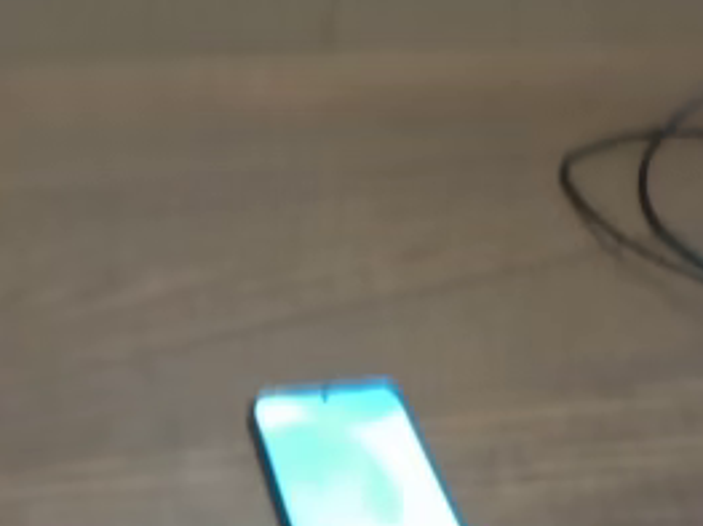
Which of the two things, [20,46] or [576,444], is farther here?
[20,46]

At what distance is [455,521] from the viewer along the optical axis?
0.38 m

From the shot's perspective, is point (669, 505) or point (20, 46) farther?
point (20, 46)

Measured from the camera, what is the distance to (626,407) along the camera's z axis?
0.47 metres

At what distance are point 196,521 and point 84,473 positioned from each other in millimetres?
54

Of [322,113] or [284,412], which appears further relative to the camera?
[322,113]

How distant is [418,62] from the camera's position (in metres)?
0.72

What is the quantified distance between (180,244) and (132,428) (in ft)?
0.45

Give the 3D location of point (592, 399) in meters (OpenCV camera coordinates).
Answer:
(0.119, 0.070, 0.467)

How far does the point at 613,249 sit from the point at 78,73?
1.255ft

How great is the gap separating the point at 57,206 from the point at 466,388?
255mm

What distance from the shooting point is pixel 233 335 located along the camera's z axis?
0.45 meters

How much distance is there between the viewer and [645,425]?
1.513 feet

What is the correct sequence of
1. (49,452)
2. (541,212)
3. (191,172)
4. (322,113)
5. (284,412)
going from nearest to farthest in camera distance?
(49,452), (284,412), (191,172), (541,212), (322,113)

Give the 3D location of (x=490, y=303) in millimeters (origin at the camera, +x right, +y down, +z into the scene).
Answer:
(75, 23, 511)

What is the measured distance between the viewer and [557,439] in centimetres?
44.0

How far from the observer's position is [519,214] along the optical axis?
1.910 feet

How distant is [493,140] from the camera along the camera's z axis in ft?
2.12

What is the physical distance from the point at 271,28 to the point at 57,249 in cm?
29.5

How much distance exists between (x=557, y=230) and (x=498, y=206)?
1.53 inches

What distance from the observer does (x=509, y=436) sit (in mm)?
435

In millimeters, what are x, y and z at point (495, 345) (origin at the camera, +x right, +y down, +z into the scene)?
(74, 45, 484)

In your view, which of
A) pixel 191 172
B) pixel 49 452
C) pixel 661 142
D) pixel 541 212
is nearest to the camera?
pixel 49 452
